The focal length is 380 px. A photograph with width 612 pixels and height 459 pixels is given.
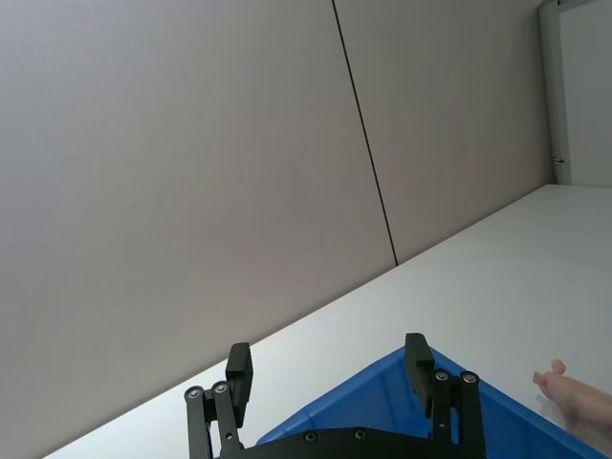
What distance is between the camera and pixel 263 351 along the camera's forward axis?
51.9 centimetres

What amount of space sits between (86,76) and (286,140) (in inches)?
9.86

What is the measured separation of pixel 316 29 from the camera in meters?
0.53

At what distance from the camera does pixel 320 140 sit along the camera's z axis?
55.7cm

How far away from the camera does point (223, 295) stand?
1.710 feet

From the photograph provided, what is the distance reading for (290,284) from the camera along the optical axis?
1.867ft

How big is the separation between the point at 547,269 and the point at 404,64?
37.1 cm

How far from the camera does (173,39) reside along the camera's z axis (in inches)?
17.76

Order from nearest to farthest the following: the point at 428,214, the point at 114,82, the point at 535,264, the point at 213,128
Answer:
1. the point at 114,82
2. the point at 213,128
3. the point at 535,264
4. the point at 428,214

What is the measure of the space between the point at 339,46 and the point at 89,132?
35.6 centimetres

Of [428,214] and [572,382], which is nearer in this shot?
[572,382]

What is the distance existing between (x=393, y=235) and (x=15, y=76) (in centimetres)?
54.7

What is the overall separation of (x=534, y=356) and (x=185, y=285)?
0.41 m

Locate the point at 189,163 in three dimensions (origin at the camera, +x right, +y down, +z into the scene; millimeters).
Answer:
(-150, -76, 480)

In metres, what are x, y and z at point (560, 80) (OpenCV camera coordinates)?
(0.460, -0.260, 0.678)

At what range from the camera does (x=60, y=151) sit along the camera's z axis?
41.5 cm

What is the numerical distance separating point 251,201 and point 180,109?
14.8cm

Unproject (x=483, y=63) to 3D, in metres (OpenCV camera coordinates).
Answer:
(0.308, -0.280, 0.654)

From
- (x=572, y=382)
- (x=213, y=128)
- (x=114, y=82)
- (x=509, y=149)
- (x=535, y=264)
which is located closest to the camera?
(x=572, y=382)

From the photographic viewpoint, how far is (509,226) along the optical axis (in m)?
0.67

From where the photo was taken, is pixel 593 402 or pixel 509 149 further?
pixel 509 149

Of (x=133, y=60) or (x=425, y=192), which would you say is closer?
(x=133, y=60)

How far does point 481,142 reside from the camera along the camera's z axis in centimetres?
68.6
